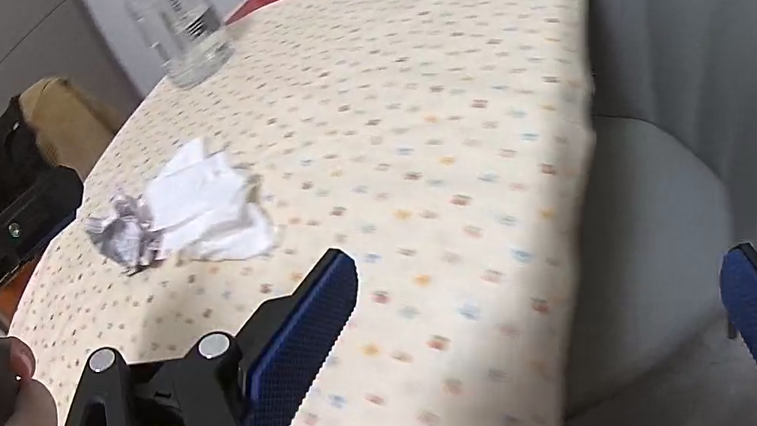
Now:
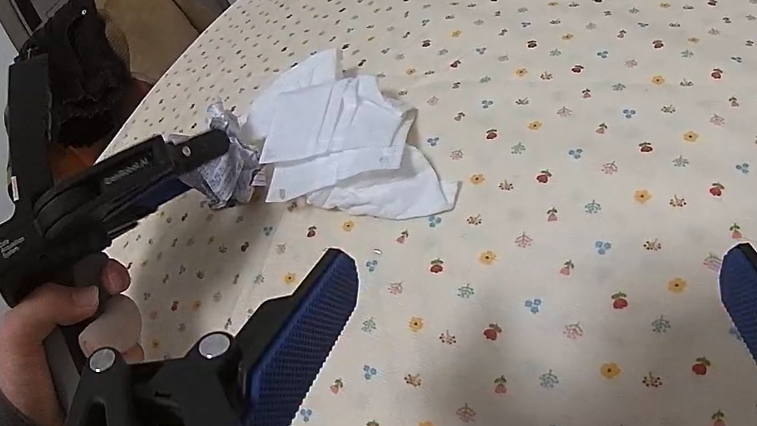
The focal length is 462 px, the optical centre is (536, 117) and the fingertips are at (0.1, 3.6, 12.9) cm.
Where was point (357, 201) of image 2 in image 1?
[214, 249]
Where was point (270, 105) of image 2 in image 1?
[158, 186]
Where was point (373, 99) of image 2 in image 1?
[225, 170]
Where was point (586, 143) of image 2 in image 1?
[373, 181]
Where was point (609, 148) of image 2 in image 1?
[389, 182]
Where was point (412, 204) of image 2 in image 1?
[252, 246]
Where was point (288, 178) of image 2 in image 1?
[172, 240]
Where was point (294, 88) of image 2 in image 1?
[175, 170]
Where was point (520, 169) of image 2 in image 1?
[326, 209]
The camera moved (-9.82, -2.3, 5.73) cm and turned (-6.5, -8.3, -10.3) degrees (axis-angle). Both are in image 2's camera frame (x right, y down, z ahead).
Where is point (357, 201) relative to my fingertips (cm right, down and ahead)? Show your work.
In image 1: (214, 249)
Lens distortion: too large to triangulate
Depth ~ 24.2 cm
Right of the camera ~ -10.1 cm
Down from the camera ~ 4.7 cm
From the fingertips = (right, down, depth) - fingertips = (-10.1, 4.7, 24.2) - (0.1, 3.6, 12.9) = (-10.2, 1.1, 11.3) cm
Between the fingers? no
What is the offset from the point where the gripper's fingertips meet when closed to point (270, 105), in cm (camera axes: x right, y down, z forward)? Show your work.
In image 1: (158, 186)
Lens distortion: too large to triangulate
Depth ~ 30.2 cm
Right of the camera ~ -19.8 cm
Down from the camera ~ -0.9 cm
From the fingertips = (right, down, depth) - fingertips = (-19.8, -0.9, 30.2) - (0.1, 3.6, 12.9) = (-19.9, -4.5, 17.3) cm
Between the fingers? no
